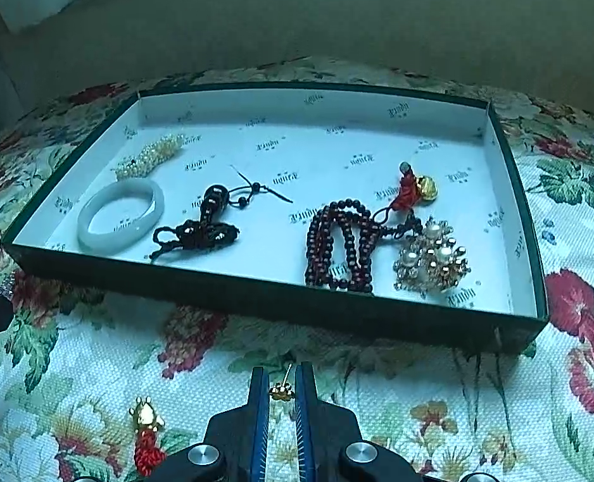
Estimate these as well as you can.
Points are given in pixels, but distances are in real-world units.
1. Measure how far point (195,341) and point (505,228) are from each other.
From point (195,341) to point (505,228) it is 19.7 cm.
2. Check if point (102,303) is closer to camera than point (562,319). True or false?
False
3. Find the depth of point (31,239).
From the lens, point (31,239) is about 24.2 cm away.
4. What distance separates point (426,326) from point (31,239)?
The segment joining point (426,326) and point (31,239) has a length of 27.0 cm.
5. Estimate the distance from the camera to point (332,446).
The depth of point (332,446) is 8.0 cm.
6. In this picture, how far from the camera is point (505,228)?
The depth at point (505,228) is 22.2 cm.
